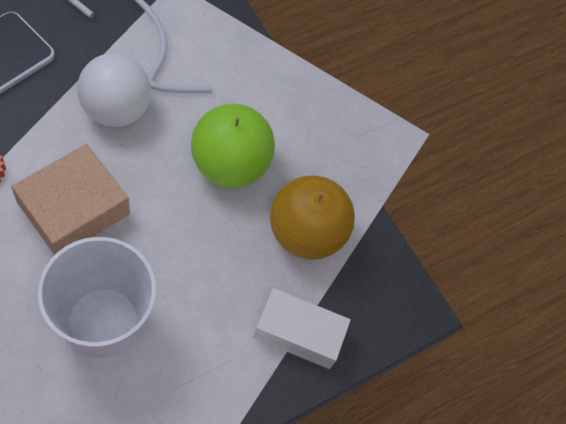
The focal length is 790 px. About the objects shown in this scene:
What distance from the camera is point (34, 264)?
2.196 ft

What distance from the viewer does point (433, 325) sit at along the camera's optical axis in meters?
0.699

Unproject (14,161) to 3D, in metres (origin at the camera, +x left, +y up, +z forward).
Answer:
(0.244, 0.046, 0.709)

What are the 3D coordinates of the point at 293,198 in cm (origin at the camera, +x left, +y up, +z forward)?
(-0.9, 1.2, 66.2)

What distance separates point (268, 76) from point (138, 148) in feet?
0.507

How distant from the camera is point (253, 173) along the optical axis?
2.261ft

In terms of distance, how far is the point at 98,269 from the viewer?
638 millimetres

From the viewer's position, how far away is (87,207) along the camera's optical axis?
66.3 cm

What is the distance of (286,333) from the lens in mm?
647

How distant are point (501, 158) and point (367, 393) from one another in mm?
649

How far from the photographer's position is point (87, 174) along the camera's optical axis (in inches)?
26.63

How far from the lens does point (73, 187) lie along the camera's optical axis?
2.195ft

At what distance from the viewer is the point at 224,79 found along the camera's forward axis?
2.564 feet

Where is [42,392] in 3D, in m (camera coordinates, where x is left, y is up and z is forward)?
(0.193, -0.145, 0.624)

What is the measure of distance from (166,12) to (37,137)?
0.193 meters

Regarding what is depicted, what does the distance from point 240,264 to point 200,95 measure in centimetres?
18.1

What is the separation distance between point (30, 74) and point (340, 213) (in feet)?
1.092
